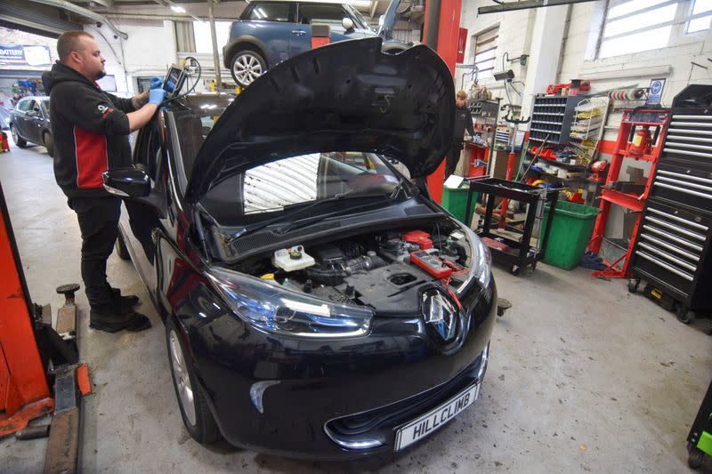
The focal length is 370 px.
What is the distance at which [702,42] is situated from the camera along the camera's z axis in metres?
3.18

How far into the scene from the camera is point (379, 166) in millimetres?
2307

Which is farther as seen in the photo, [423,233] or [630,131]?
[630,131]

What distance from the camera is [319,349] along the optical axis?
44.3 inches

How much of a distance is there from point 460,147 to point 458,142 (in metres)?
0.18

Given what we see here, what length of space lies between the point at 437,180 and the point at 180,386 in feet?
9.42

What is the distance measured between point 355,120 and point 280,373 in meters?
1.11

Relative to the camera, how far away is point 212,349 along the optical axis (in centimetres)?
118

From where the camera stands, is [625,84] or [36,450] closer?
[36,450]

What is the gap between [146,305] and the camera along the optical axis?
8.76ft

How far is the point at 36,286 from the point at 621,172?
5517mm

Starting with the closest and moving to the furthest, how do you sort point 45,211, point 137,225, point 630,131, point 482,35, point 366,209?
1. point 366,209
2. point 137,225
3. point 630,131
4. point 45,211
5. point 482,35

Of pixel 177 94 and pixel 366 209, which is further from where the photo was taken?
pixel 177 94

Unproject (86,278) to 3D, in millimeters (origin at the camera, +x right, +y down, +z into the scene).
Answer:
(-1600, 249, 2223)

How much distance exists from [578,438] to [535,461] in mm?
283

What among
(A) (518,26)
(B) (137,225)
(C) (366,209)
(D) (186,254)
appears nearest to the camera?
(D) (186,254)

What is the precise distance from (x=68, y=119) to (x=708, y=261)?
4.02 m

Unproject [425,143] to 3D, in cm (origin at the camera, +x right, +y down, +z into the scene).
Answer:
(37, -50, 201)

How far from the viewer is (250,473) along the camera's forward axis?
143 cm

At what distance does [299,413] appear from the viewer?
3.76 ft

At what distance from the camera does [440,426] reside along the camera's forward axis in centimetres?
137

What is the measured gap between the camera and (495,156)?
6035 mm

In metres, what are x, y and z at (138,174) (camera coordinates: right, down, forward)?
(-0.98, -0.28, 1.68)
